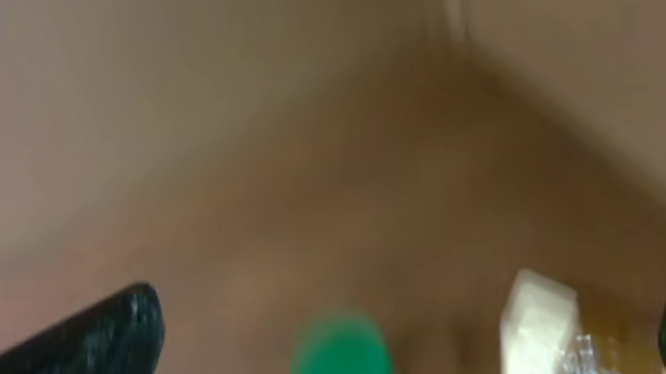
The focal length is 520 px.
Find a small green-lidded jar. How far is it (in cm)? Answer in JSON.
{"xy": [344, 371], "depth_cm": 34.3}
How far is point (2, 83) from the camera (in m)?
0.42
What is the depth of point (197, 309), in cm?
47.5
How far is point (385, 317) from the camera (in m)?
0.45
